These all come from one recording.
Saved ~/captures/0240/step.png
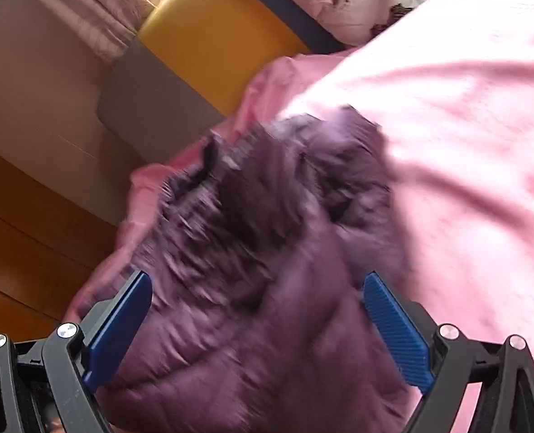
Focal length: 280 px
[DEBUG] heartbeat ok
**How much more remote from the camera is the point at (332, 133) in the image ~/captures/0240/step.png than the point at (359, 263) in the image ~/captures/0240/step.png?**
approximately 43 millimetres

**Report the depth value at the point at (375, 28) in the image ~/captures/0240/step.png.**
approximately 656 millimetres

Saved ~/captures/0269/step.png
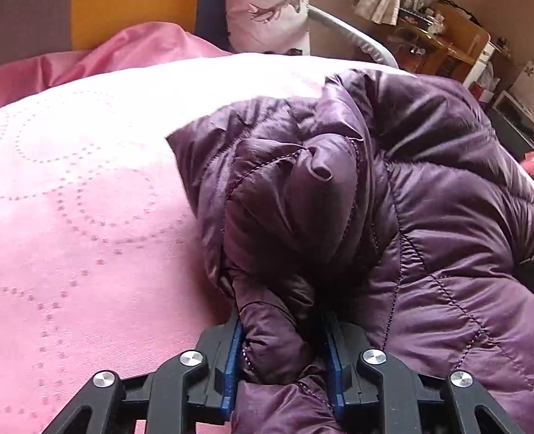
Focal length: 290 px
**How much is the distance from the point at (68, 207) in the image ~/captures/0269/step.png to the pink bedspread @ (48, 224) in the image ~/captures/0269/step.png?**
approximately 18 millimetres

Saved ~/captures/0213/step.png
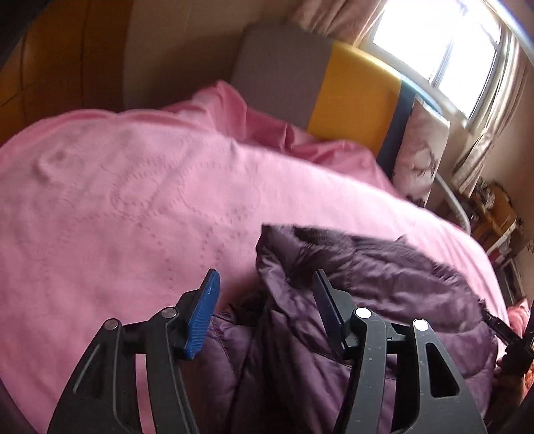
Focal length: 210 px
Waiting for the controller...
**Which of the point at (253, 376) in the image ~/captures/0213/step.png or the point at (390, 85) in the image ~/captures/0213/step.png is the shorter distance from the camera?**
the point at (253, 376) in the image ~/captures/0213/step.png

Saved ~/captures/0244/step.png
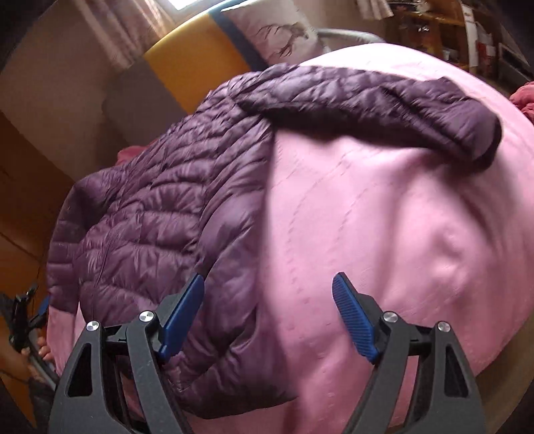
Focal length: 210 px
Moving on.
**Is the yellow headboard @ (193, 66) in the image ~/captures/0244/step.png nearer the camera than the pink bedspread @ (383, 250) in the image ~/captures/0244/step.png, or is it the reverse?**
the pink bedspread

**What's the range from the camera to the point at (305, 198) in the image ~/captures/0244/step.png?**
approximately 193 millimetres

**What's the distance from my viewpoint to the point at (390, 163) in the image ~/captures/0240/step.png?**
approximately 223 millimetres

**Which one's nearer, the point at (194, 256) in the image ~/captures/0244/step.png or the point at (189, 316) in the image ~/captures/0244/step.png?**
the point at (189, 316) in the image ~/captures/0244/step.png

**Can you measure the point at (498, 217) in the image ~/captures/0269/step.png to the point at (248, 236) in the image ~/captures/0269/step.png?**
approximately 128 millimetres

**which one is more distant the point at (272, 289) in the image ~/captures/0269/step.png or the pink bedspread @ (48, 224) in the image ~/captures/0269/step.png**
the pink bedspread @ (48, 224) in the image ~/captures/0269/step.png

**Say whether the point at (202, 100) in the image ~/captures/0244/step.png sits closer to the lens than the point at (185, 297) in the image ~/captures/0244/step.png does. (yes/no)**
no

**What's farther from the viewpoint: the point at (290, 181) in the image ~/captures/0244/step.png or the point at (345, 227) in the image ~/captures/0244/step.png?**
the point at (290, 181) in the image ~/captures/0244/step.png

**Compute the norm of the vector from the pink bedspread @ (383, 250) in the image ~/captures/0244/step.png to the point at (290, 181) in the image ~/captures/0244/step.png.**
approximately 117 millimetres

